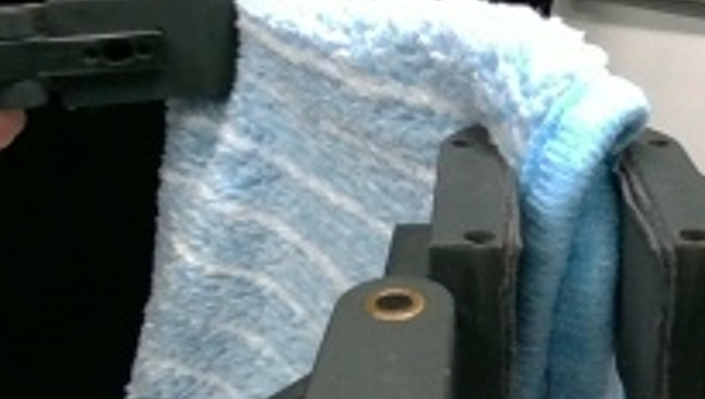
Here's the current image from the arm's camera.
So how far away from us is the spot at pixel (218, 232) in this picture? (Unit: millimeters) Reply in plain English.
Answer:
The spot at pixel (218, 232) appears at a camera distance of 176 millimeters.
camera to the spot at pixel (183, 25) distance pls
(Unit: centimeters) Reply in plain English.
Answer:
The distance between the lens and the spot at pixel (183, 25) is 17.6 centimeters.
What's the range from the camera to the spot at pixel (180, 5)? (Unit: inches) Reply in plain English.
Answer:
Along the camera's viewing axis, the spot at pixel (180, 5) is 6.9 inches out.
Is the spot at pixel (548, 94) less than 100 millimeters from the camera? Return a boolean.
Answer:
true
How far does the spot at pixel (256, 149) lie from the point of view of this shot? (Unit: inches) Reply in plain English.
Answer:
The spot at pixel (256, 149) has a depth from the camera of 6.9 inches.
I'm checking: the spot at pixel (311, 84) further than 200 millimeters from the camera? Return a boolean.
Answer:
false
